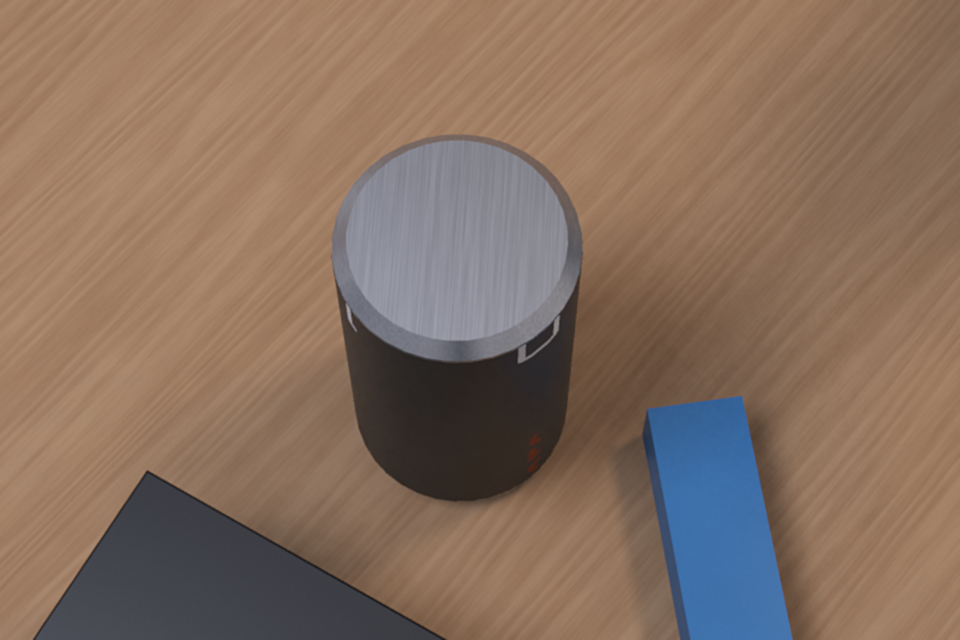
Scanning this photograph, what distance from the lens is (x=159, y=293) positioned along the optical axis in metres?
0.679

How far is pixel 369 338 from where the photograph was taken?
551 mm

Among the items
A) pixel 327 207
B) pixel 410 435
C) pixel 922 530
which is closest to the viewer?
pixel 410 435

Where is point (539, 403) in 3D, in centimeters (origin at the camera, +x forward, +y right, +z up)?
(59.4, 1.7, -2.3)

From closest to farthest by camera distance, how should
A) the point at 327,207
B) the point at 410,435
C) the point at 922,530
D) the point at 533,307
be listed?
the point at 533,307 → the point at 410,435 → the point at 922,530 → the point at 327,207

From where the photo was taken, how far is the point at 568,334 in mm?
575

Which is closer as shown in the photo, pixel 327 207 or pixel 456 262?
pixel 456 262

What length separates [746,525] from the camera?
624 millimetres

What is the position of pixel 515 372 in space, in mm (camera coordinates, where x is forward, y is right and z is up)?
(559, 9, -14)

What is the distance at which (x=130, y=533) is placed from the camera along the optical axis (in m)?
0.568

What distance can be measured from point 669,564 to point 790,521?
42 mm

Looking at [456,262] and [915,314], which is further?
[915,314]

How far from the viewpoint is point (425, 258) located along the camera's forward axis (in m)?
0.549

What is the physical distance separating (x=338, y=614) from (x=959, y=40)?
1.007 feet

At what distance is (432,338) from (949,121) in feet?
0.804

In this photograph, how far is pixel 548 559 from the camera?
64.3 cm

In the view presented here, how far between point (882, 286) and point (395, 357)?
200 millimetres

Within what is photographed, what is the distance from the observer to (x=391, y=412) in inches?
23.30

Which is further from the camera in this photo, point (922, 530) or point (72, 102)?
point (72, 102)

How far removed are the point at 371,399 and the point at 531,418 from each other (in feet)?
0.150

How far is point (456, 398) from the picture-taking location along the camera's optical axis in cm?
56.6

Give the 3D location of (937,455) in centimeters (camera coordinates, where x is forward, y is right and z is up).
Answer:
(65.6, 14.2, -4.2)

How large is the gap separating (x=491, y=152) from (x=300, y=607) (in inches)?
5.15
